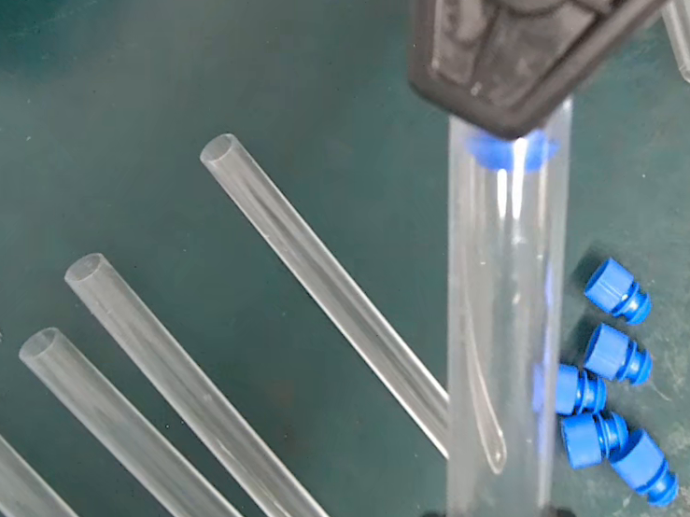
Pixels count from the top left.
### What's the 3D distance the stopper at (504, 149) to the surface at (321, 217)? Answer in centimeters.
approx 18.0 centimeters

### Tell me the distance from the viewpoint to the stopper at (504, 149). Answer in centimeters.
6.8 centimeters from the camera.

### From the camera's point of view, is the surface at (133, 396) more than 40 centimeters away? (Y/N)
N

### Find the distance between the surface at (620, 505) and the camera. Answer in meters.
Roughly 0.202 meters from the viewpoint.

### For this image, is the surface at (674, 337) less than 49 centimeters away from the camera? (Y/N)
Y

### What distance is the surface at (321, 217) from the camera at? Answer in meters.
Approximately 0.246 meters.

